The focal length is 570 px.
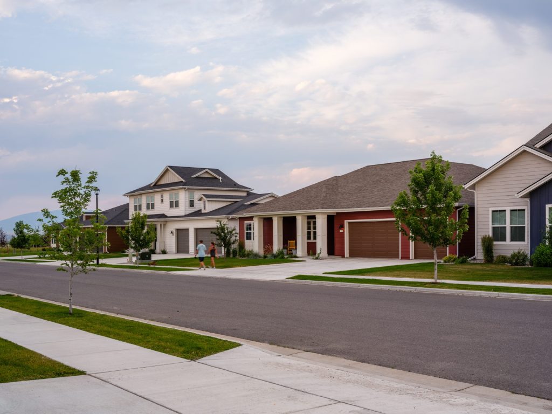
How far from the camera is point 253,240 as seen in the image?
42.7m

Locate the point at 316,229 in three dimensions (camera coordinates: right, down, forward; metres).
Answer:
(2.73, 1.52, 38.84)

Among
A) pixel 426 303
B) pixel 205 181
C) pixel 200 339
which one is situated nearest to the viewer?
pixel 200 339

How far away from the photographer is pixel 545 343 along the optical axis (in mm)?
9992

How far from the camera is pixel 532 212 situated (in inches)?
1025

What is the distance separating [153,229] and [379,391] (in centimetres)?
3325

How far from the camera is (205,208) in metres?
49.6

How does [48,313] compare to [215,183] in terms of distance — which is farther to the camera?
[215,183]

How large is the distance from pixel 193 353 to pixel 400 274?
1671 cm

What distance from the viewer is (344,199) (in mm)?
38219

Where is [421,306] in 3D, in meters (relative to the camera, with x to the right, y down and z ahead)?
(3.87, 2.66, 15.18)

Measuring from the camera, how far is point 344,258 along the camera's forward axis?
3659 cm

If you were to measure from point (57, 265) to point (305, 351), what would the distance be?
119ft

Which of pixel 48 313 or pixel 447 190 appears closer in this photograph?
pixel 48 313

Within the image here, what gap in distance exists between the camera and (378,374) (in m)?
8.12

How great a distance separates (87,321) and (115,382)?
19.8ft

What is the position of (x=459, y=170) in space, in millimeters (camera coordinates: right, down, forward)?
(11971, -2373, 37281)

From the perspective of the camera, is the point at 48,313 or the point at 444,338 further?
the point at 48,313

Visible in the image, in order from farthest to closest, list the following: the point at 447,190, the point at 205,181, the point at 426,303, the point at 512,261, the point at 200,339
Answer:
1. the point at 205,181
2. the point at 512,261
3. the point at 447,190
4. the point at 426,303
5. the point at 200,339

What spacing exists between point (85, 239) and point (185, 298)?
4873 millimetres

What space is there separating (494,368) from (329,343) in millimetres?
3052

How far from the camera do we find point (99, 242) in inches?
568

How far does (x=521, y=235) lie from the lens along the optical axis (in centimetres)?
2727
